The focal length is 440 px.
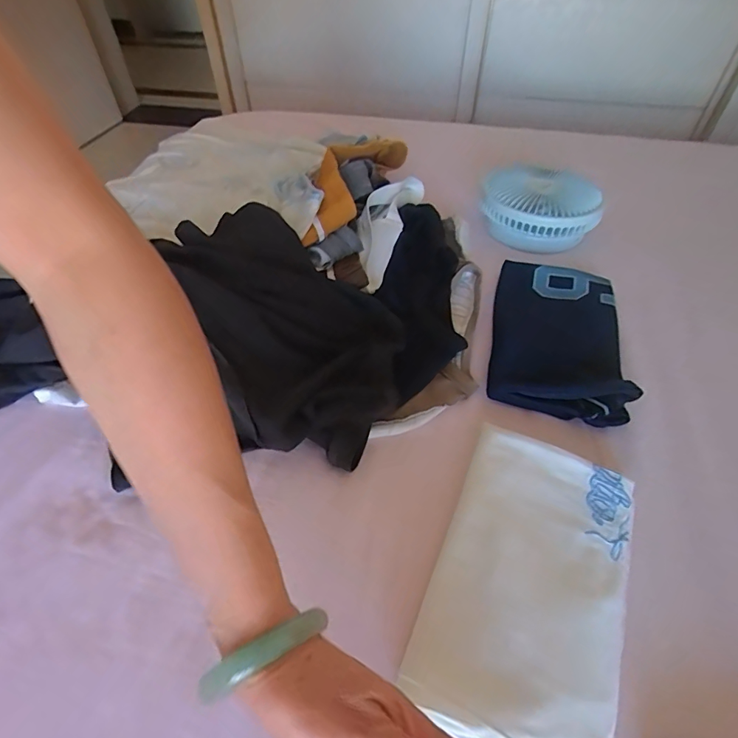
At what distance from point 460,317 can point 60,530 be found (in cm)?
49.0

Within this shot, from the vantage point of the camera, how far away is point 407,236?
0.620 m

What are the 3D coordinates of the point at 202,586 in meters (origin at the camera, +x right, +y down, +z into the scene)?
(-0.081, 0.105, 0.216)

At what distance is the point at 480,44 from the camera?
3.856ft

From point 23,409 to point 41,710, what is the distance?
296mm

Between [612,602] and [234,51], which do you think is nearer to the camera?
[612,602]

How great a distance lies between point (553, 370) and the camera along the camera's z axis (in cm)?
49.4

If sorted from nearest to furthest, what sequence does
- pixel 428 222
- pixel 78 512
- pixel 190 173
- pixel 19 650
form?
1. pixel 19 650
2. pixel 78 512
3. pixel 428 222
4. pixel 190 173

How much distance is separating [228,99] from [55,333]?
1.459m

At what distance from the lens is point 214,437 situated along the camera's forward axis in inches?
8.99

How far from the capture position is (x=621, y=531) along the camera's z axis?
387 mm

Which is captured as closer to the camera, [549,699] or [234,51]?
[549,699]

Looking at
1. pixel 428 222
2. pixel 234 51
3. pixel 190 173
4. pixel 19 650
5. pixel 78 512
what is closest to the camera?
pixel 19 650

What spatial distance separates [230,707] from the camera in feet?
1.017

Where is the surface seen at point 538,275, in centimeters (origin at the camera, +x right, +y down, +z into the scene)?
(23.0, -12.7, 60.5)

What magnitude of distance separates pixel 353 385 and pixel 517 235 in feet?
1.347

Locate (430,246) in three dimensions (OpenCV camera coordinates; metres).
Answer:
(0.085, -0.169, 0.610)

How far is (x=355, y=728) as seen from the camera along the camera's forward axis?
18.6cm

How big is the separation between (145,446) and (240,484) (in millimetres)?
50

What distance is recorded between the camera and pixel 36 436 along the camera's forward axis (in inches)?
18.42

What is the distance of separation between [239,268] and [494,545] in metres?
0.374

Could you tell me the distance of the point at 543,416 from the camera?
48.0 cm

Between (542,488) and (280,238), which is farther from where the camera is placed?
(280,238)
